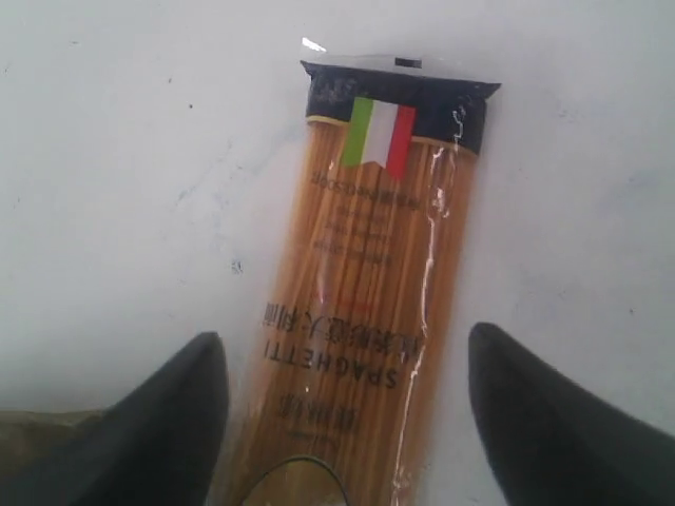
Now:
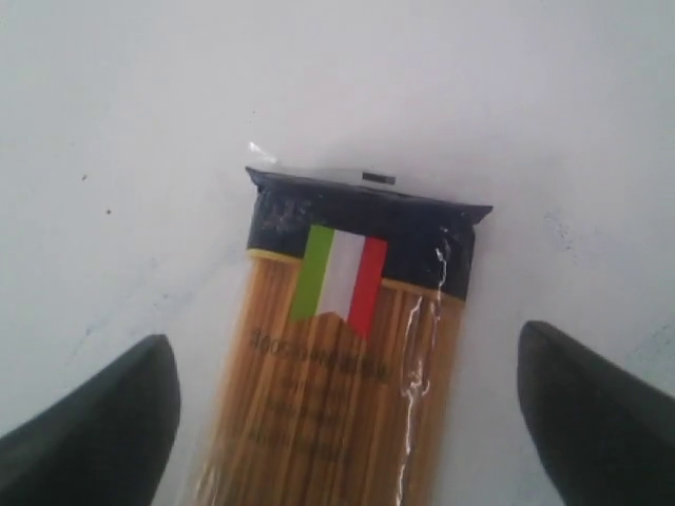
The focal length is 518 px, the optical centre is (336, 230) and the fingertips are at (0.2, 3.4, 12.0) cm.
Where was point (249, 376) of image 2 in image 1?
[313, 204]
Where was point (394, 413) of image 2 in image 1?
[423, 231]
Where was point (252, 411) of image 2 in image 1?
[316, 228]
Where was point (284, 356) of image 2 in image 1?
[338, 191]
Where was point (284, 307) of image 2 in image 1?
[337, 157]
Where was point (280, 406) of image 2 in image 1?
[336, 226]
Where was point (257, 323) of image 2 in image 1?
[317, 167]
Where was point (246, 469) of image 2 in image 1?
[313, 268]
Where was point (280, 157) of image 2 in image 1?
[328, 49]
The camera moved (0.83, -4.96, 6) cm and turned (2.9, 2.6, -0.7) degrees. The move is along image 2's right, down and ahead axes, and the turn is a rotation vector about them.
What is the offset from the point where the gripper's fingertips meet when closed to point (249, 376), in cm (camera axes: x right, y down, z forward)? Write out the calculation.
In image 1: (313, 204)
Lens distortion: small
With the camera's turn undone = (313, 204) rotated by (-2.9, -2.6, 0.7) degrees = (290, 230)
Shift in y = 230 − 376 = -146 px
Pixels from centre = 230 − 230 = 0 px
Depth = (focal length × move down − pixels from centre × move ahead) ÷ shift = (518 × (-4.96) − 0 × 6) ÷ (-146) = (-2569.28 − 0) ÷ (-146) = -2569.28 ÷ (-146) = 17.6 cm
Right of the camera = (x − centre x) × depth ÷ focal length = (249 − 336) × 17.6 ÷ 518 = -3.0 cm
Down from the camera = (y − centre y) × depth ÷ focal length = (376 − 230) × 17.6 ÷ 518 = 5.0 cm
Offset = (right, down, depth) − fingertips = (-3.0, 5.0, 17.6) − (0.2, 3.4, 12.0) = (-3.2, 1.6, 5.6) cm
Would closing now pinch that exact spot? no
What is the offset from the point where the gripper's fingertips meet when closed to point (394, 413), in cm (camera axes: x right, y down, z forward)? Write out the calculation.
In image 1: (423, 231)
Lens distortion: small
With the camera's turn undone = (423, 231) rotated by (-2.9, -2.6, 0.7) degrees = (399, 258)
Shift in y = 258 − 413 = -155 px
Pixels from centre = 258 − 230 = 28 px
Depth = (focal length × move down − pixels from centre × move ahead) ÷ shift = (518 × (-4.96) − 28 × 6) ÷ (-155) = (-2569.28 − 168) ÷ (-155) = -2737.28 ÷ (-155) = 17.7 cm
Right of the camera = (x − centre x) × depth ÷ focal length = (394 − 336) × 17.7 ÷ 518 = 2.0 cm
Down from the camera = (y − centre y) × depth ÷ focal length = (413 − 230) × 17.7 ÷ 518 = 6.3 cm
Offset = (right, down, depth) − fingertips = (2.0, 6.3, 17.7) − (0.2, 3.4, 12.0) = (1.8, 2.9, 5.7) cm
Would closing now pinch that exact spot? no
